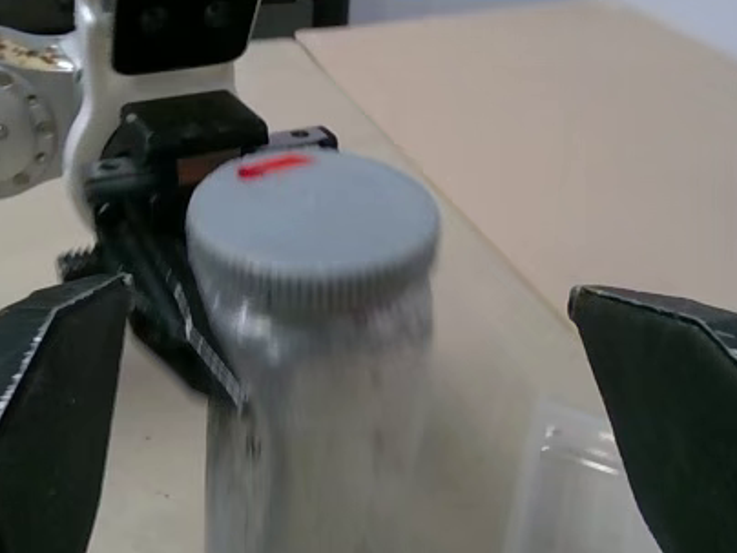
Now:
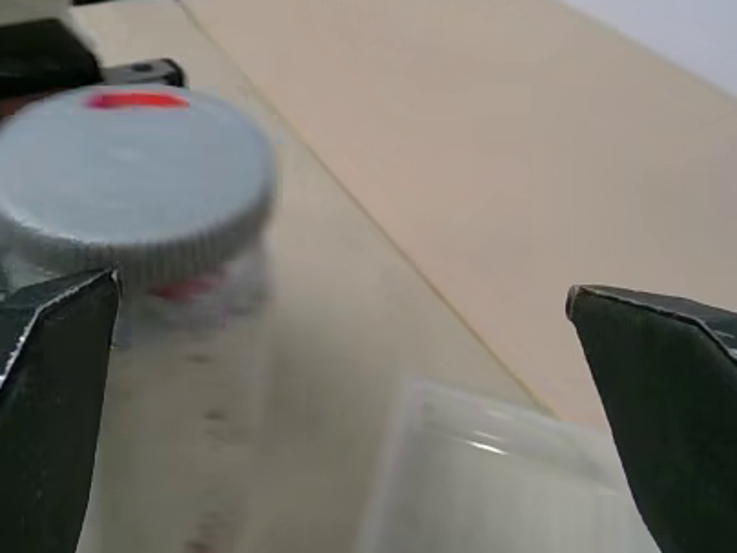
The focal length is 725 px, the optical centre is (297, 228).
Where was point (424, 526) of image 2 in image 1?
[560, 544]
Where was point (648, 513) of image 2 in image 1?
on the gripper
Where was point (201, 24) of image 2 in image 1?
[323, 65]
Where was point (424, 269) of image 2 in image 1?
[549, 298]
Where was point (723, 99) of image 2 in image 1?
out of view
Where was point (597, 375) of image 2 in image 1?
on the gripper
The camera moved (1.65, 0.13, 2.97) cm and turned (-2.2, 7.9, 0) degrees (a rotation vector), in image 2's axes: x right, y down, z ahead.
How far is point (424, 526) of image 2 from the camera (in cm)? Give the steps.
Same point in image 1: (560, 544)
Lens distortion: small
Corrected for the turn = (560, 544) rotated by (2.2, -7.9, 0) degrees = (449, 500)
Parallax in y = 500 − 526 = -26 px
Pixels from centre = 500 − 228 = 272 px
Depth = (focal length × move down − pixels from centre × move ahead) ÷ parallax = (725 × 0.13 − 272 × 2.97) ÷ (-26) = (94.25 − 807.84) ÷ (-26) = -713.59 ÷ (-26) = 27.4 cm
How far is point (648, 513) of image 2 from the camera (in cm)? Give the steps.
Same point in image 1: it moves with the camera, so can't triangulate
Depth ≈ 8.5 cm
